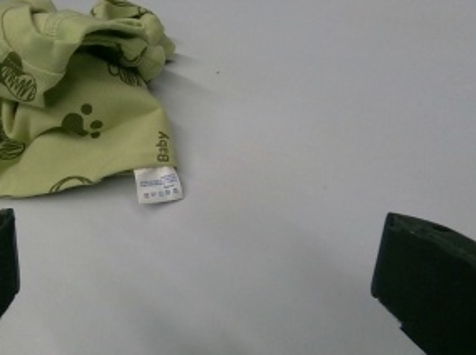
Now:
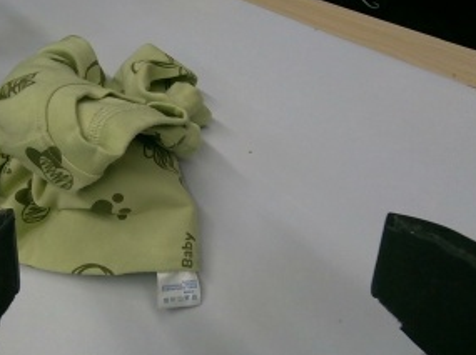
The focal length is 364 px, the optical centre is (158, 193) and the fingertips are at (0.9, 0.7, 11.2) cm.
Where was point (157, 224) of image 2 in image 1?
[129, 130]
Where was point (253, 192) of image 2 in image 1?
[223, 102]
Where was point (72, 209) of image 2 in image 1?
[44, 132]
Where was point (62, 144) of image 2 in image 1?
[20, 47]
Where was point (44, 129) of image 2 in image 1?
[1, 37]
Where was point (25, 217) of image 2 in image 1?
[0, 153]
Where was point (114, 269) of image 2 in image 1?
[91, 176]
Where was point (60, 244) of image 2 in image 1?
[36, 168]
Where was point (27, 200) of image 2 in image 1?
[0, 137]
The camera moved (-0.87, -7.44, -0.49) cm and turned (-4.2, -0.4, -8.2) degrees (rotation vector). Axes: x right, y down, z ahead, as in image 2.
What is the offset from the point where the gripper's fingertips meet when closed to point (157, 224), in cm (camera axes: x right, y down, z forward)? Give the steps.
In image 1: (129, 130)
Lens distortion: small
Corrected for the turn = (129, 130) rotated by (4.2, 0.4, 8.2) degrees = (142, 99)
Disparity in y = 99 − 224 = -125 px
Pixels from centre = 99 − 193 = -94 px
Depth = (focal length × move down − pixels from centre × move ahead) ÷ disparity = (364 × (-7.44) − (-94) × (-0.49)) ÷ (-125) = (-2708.16 − 46.06) ÷ (-125) = -2754.22 ÷ (-125) = 22.0 cm
Right of the camera = (x − centre x) × depth ÷ focal length = (157 − 158) × 22.0 ÷ 364 = -0.1 cm
Down from the camera = (y − centre y) × depth ÷ focal length = (224 − 193) × 22.0 ÷ 364 = 1.9 cm
From the fingertips = (right, down, depth) − fingertips = (-0.1, 1.9, 22.0) − (0.9, 0.7, 11.2) = (-1.0, 1.2, 10.8) cm
Between the fingers? no
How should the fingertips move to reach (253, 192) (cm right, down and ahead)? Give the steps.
In image 1: (223, 102)
Lens distortion: small
Corrected for the turn = (223, 102) rotated by (4.2, 0.4, 8.2) degrees = (241, 84)
Disparity in y = 84 − 192 = -108 px
Pixels from centre = 84 − 193 = -109 px
Depth = (focal length × move down − pixels from centre × move ahead) ÷ disparity = (364 × (-7.44) − (-109) × (-0.49)) ÷ (-108) = (-2708.16 − 53.41) ÷ (-108) = -2761.57 ÷ (-108) = 25.6 cm
Right of the camera = (x − centre x) × depth ÷ focal length = (253 − 158) × 25.6 ÷ 364 = 6.7 cm
Down from the camera = (y − centre y) × depth ÷ focal length = (192 − 193) × 25.6 ÷ 364 = -0.1 cm
From the fingertips = (right, down, depth) − fingertips = (6.7, -0.1, 25.6) − (0.9, 0.7, 11.2) = (5.8, -0.8, 14.4) cm
Between the fingers? no
